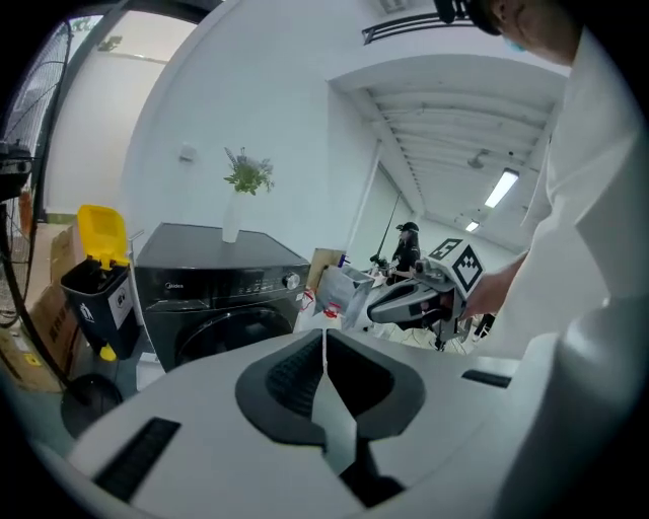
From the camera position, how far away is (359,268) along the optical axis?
3.142 metres

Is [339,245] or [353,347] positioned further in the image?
[339,245]

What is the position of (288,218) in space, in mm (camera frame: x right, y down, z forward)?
(-321, -360, 1324)

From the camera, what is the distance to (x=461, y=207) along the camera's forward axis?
301.0cm

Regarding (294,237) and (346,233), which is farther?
(346,233)

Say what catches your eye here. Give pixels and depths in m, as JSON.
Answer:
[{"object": "machine", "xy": [219, 295], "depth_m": 0.387}]

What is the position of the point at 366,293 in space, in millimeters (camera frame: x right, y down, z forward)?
(532, 442, 1869)

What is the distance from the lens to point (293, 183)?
3.987ft

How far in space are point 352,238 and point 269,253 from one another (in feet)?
5.618

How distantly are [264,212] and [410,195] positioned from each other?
13.124 feet

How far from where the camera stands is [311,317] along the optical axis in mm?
1133

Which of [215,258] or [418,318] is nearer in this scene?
[418,318]

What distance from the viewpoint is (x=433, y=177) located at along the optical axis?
2.513 metres

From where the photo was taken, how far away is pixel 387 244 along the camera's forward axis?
12.761ft

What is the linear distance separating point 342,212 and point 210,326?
175.3 centimetres

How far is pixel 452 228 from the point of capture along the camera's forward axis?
170.02 inches

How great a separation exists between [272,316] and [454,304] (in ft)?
1.928

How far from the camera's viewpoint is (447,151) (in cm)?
154.8
